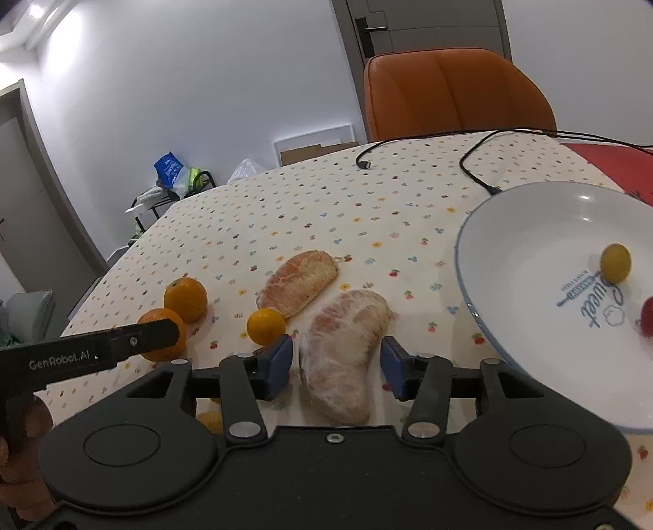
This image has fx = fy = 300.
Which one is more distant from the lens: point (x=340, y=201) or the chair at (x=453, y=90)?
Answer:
the chair at (x=453, y=90)
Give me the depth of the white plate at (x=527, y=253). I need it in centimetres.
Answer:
18.5 cm
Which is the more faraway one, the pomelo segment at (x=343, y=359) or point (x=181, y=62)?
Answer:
point (x=181, y=62)
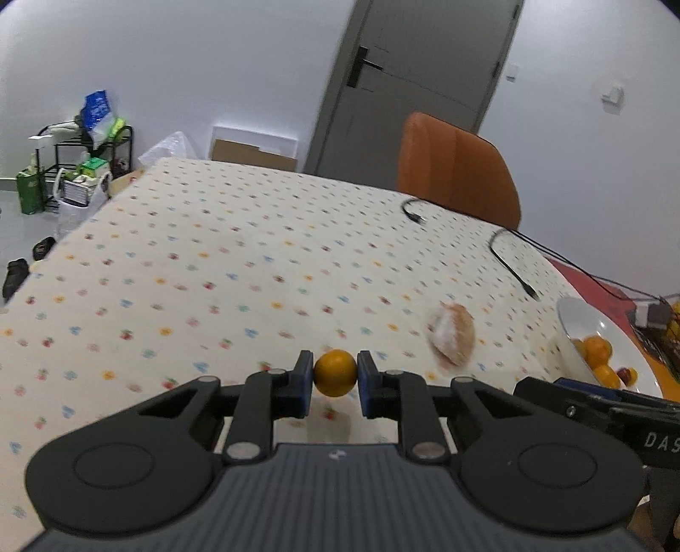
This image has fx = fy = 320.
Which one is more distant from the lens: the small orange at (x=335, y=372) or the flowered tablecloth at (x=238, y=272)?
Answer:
the flowered tablecloth
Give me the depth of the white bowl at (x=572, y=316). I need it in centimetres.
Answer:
30.5 cm
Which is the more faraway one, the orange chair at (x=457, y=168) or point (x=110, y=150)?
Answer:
point (x=110, y=150)
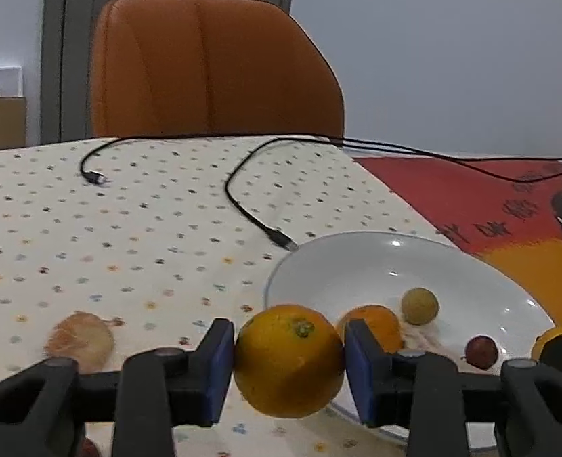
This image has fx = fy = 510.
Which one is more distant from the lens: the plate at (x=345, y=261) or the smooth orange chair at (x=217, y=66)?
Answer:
the smooth orange chair
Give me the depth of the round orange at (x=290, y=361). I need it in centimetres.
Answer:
12.7 cm
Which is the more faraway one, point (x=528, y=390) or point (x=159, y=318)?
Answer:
point (x=159, y=318)
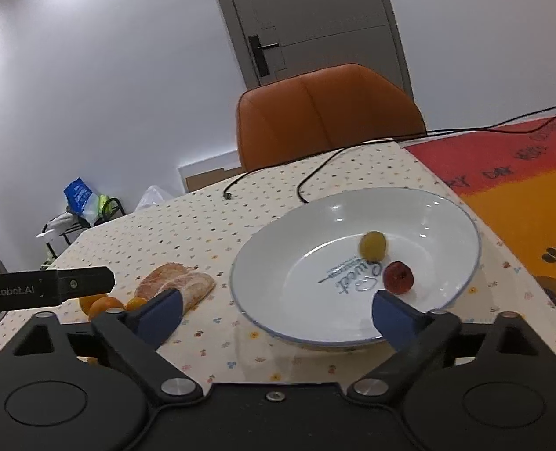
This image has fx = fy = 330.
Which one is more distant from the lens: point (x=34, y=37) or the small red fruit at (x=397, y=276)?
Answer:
point (x=34, y=37)
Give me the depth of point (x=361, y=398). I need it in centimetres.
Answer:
5.5 cm
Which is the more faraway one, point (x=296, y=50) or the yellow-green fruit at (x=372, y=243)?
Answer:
point (x=296, y=50)
